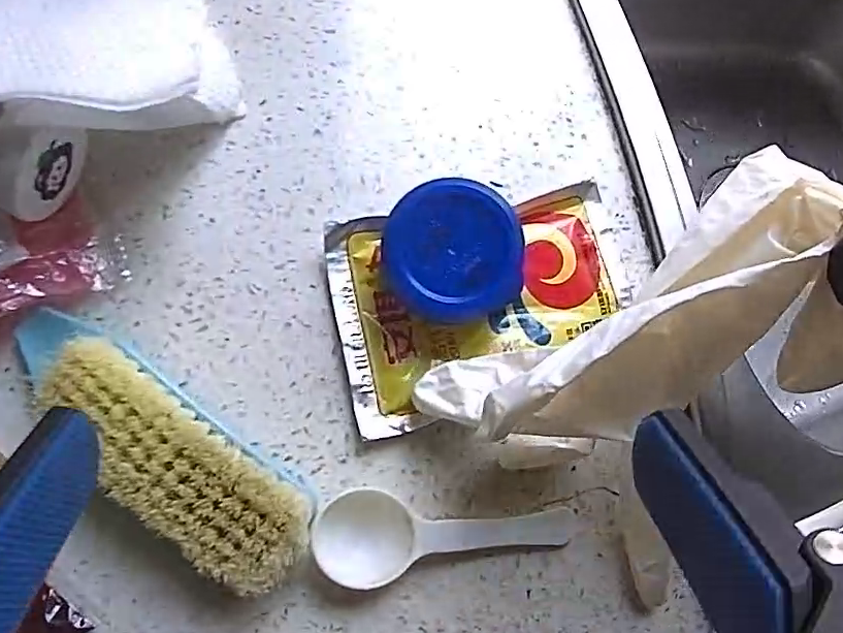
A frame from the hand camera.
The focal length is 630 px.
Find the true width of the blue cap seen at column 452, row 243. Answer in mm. 42mm
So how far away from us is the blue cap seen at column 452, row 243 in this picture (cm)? 18.6cm
